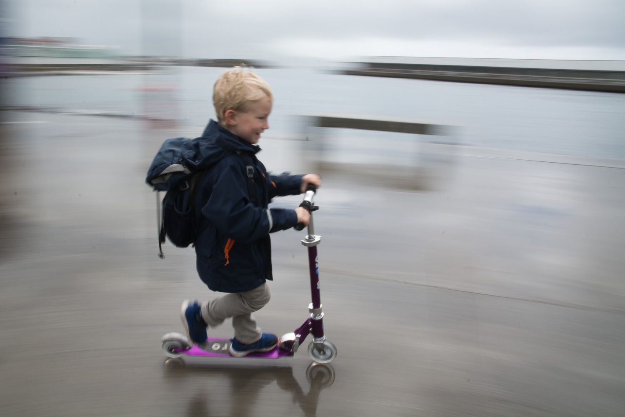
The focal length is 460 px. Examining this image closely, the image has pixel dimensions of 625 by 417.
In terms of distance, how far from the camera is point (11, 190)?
5.14 m

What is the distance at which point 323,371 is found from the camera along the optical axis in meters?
2.46

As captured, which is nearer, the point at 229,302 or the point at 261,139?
the point at 229,302

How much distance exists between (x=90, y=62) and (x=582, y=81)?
2714cm

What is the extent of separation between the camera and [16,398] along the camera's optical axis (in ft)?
7.29

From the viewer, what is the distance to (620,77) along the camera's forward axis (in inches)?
1100

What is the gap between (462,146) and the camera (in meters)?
7.69

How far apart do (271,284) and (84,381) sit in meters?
1.35

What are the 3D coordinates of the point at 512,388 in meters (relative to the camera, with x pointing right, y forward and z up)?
(1.03, 2.37, -0.92)

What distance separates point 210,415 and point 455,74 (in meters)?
33.7

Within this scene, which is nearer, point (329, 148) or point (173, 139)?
point (173, 139)

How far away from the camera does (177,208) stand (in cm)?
206

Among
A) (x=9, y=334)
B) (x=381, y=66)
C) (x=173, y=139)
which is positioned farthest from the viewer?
(x=381, y=66)

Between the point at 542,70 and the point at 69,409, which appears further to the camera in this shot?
the point at 542,70

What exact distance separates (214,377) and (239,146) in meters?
1.23

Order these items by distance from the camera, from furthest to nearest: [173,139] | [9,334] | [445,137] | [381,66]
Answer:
[381,66] → [445,137] → [9,334] → [173,139]

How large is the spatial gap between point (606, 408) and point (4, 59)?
9.87 m

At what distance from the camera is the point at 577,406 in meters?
2.25

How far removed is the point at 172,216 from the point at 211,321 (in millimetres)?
627

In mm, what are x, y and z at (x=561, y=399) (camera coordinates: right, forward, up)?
(1243, 2303, -950)

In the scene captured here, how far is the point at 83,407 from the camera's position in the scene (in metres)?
2.18

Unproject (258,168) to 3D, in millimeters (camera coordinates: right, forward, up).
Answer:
(-252, 2143, 184)

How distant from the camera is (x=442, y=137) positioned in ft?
24.6
